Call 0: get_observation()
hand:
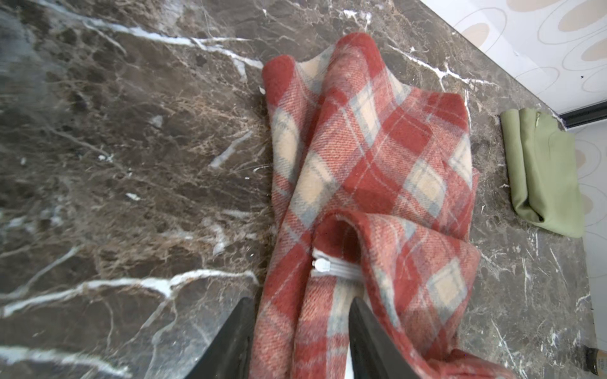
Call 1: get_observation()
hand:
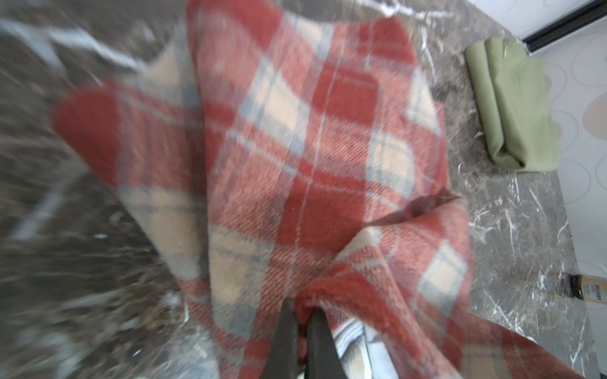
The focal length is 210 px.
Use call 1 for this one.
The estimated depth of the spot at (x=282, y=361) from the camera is 6.2 centimetres.
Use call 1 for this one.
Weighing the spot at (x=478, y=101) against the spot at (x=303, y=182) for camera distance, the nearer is the spot at (x=303, y=182).
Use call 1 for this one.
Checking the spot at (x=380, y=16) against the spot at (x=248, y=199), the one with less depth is the spot at (x=248, y=199).
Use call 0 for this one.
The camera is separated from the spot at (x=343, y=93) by 17.0 centimetres.
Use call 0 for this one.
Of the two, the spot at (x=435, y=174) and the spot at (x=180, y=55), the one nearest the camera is the spot at (x=180, y=55).
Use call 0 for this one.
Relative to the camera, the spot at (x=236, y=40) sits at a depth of 17.8 centimetres.
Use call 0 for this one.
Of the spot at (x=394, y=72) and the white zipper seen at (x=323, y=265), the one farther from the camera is the spot at (x=394, y=72).
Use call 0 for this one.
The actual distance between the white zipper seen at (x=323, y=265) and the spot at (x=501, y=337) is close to 33.5 centimetres.
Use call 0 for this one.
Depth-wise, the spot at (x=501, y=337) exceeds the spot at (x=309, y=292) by 15.3 centimetres.
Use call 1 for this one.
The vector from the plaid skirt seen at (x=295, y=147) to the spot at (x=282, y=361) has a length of 9.6 centimetres.
